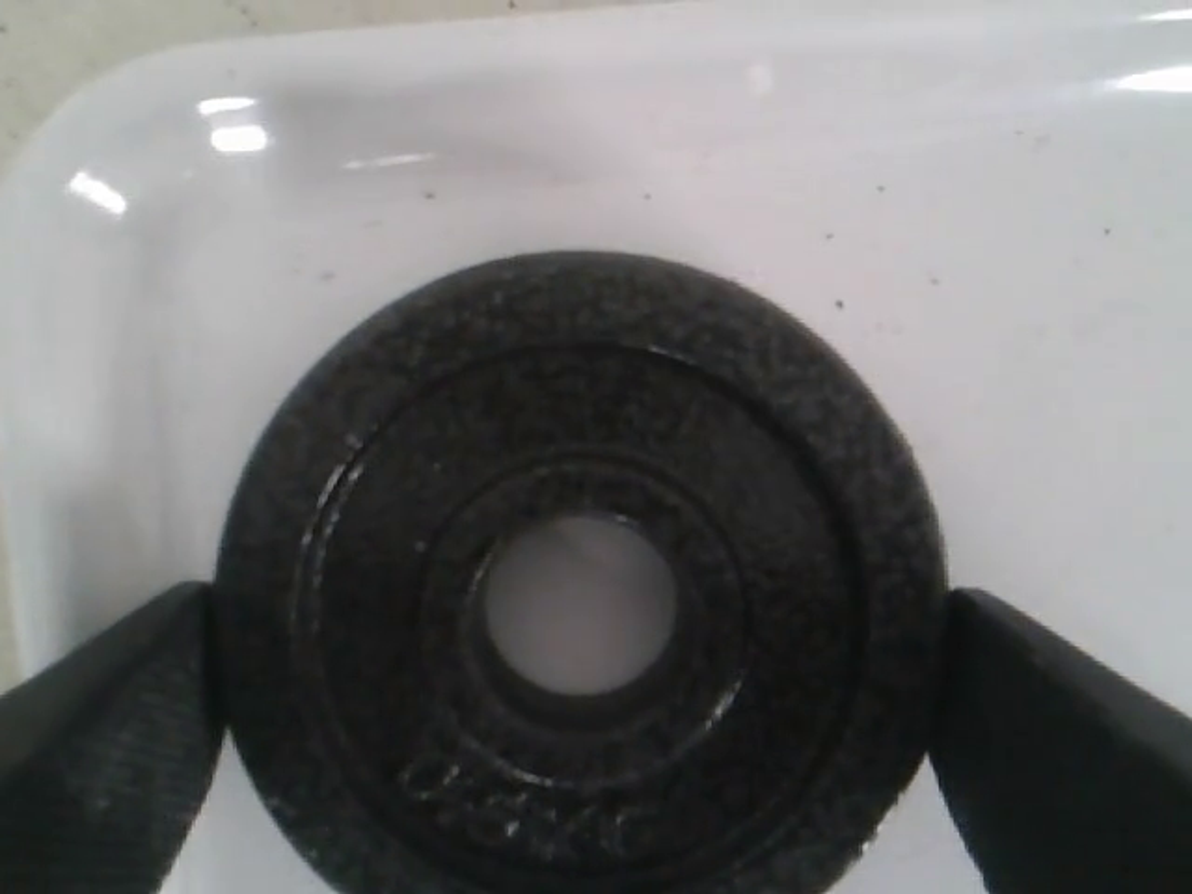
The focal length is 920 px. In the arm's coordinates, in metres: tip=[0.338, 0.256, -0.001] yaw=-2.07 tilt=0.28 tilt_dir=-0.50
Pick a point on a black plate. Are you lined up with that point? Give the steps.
Black plate: pixel (744, 468)
Spot straight below the gripper: (588, 651)
Gap right in the picture ≈ 0.018 m
Gap up in the picture ≈ 0.026 m
Picture right, in the arm's axes = (cos(yaw), sin(yaw)) = (cos(-2.07), sin(-2.07)) = (-0.479, -0.878)
Picture up, in the arm's axes = (-sin(yaw), cos(yaw)) = (0.878, -0.479)
Move = gap right × picture right + gap up × picture up = 0.018 × (-0.479, -0.878) + 0.026 × (0.878, -0.479) = (0.014, -0.028) m
New position = tip + move = (0.338, 0.256) + (0.014, -0.028) = (0.352, 0.228) m
Distance to move = √(0.014² + (-0.028)²) = 0.031 m
Lined up (within 0.02 m)? 0.031 ≥ 0.02, so no
